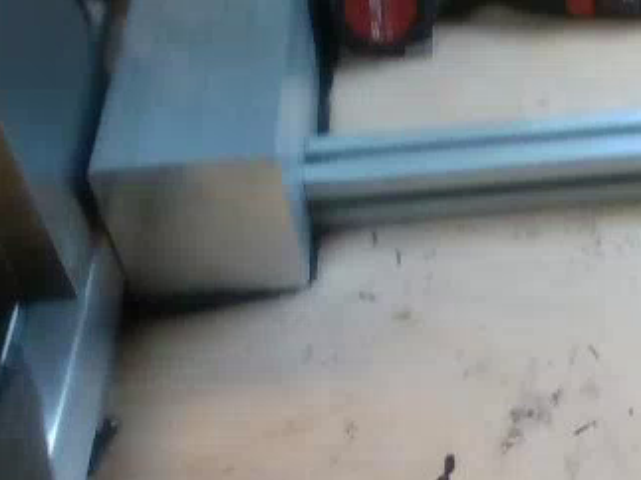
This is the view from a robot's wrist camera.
### Tell me if the spot at (x=229, y=112) is farther away than the spot at (x=310, y=22). Write 1 for yes and 0 for no.
0

### how much behind the spot at (x=4, y=169) is the spot at (x=219, y=336)
I need it in centimetres. A rough figure will do.
8 cm

### distance from camera to the wooden tabletop near (x=564, y=350) (centimetres)? A rough figure will do.
49 cm

### Measure the straight-line distance from the spot at (x=461, y=137) to the wooden tabletop near (x=564, y=350). I need it in centimetres. A rough figure will do.
11 cm

### If I'm looking through this camera, how far away is the spot at (x=179, y=306) (centimetres)? A rough figure will do.
54 cm

